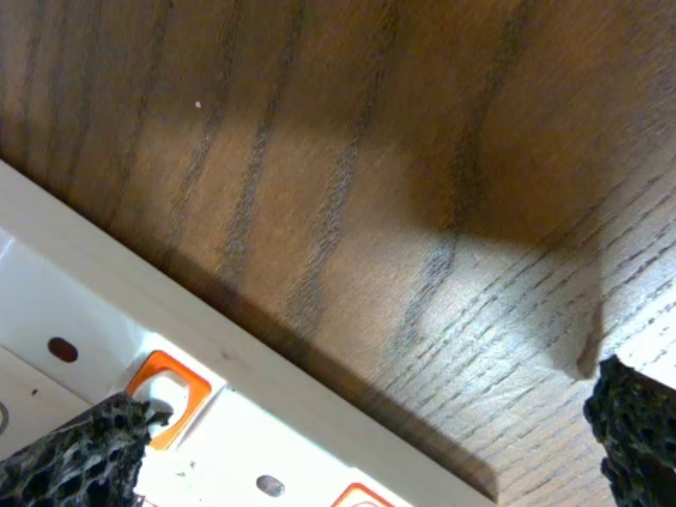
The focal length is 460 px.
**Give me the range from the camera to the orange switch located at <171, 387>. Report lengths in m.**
roughly 0.099 m

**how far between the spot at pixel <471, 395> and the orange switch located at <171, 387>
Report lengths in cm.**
roughly 6.8 cm

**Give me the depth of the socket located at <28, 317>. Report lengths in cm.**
roughly 9.7 cm

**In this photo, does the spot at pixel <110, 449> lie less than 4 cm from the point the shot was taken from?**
no

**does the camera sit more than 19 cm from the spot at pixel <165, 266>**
no

